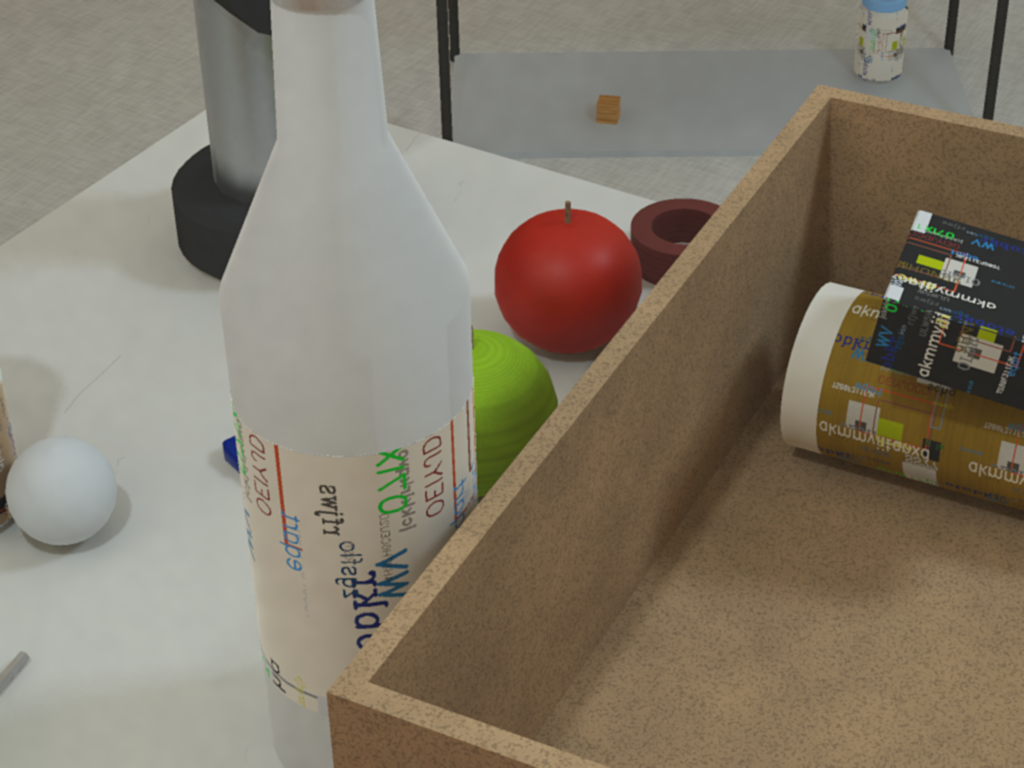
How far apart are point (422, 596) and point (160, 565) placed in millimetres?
226

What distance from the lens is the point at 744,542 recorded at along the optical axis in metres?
0.807

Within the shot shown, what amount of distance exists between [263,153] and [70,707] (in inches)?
11.85

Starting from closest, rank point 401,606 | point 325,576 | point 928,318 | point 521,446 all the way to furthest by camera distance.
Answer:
point 401,606 → point 325,576 → point 928,318 → point 521,446

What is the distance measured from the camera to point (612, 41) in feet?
9.163

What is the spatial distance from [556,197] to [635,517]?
302 mm

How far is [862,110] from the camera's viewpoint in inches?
33.57

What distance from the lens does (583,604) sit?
2.409 ft

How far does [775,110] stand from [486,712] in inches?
79.35

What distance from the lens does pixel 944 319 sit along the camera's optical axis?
0.742 metres

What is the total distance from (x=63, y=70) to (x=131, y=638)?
2095mm

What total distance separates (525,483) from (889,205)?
0.289m

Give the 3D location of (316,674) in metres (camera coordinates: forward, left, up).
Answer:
(0.673, 0.064, -0.095)

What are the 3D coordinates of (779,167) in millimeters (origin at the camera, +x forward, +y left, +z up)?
(815, -106, 85)

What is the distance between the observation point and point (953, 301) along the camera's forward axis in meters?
0.750

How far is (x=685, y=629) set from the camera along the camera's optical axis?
0.767 metres

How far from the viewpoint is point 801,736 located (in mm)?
722

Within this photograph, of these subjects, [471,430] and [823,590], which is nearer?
[471,430]

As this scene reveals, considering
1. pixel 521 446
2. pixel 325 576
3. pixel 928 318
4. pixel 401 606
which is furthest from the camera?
pixel 521 446

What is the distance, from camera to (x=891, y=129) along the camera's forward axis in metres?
0.851

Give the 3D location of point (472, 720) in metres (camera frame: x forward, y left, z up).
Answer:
(0.568, 0.011, -0.093)

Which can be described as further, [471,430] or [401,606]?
[471,430]

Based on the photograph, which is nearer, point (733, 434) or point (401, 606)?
point (401, 606)
